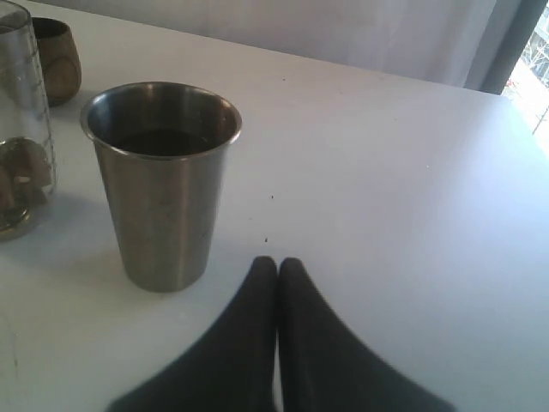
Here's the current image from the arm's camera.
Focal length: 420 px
To touch the brown cup at 60,60, the robot must shift its gripper 0.218m left, 0.042m up and 0.362m forward.
